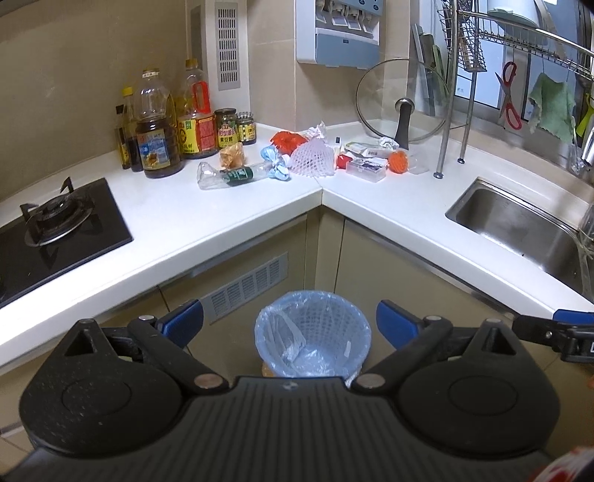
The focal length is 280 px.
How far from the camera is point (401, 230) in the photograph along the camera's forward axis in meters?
0.464

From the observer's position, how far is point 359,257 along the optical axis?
1.994 ft

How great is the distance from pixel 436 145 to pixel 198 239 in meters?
0.866

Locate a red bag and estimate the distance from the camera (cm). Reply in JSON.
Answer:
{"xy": [287, 139], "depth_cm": 69.6}

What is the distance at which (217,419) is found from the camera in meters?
0.047

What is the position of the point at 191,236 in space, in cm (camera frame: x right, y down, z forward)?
(-16.3, 0.4, 44.1)

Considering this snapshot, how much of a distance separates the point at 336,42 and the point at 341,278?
621 millimetres

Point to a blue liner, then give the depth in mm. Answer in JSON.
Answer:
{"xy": [313, 333], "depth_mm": 691}

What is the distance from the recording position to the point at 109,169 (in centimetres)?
71.3

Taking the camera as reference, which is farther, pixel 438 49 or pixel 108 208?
pixel 438 49

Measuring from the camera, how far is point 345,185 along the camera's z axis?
59.1 cm

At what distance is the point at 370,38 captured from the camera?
2.229 feet

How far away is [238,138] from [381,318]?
791 mm

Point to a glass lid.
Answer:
(402, 99)

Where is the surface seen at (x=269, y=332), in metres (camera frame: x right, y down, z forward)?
(-0.046, 0.221, 0.592)

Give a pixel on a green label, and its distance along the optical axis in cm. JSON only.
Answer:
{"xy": [232, 175], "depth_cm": 57.6}

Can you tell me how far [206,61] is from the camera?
0.686 m

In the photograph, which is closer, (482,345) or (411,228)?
(482,345)

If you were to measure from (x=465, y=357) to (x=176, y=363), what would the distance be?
81 mm

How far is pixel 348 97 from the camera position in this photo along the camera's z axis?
0.829m

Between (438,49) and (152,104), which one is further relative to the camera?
(438,49)

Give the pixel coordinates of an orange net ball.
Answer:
(398,161)

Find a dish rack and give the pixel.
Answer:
(520, 33)
